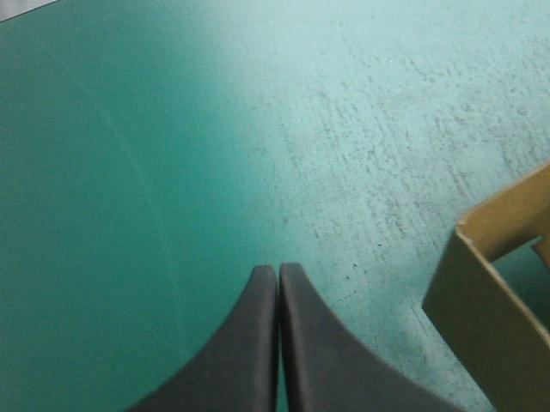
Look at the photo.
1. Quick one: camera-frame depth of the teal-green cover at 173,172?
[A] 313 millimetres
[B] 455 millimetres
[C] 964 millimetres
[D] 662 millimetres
[B]
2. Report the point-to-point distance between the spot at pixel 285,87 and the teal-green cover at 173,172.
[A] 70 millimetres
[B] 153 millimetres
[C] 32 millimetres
[B]
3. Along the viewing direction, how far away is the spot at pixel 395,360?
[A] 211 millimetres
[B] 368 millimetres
[B]
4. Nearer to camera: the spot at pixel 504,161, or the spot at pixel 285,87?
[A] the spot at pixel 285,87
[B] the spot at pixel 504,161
[B]
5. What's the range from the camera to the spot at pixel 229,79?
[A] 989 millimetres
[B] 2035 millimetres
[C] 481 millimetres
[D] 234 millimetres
[C]
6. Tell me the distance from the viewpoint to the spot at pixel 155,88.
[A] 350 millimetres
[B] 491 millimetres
[B]
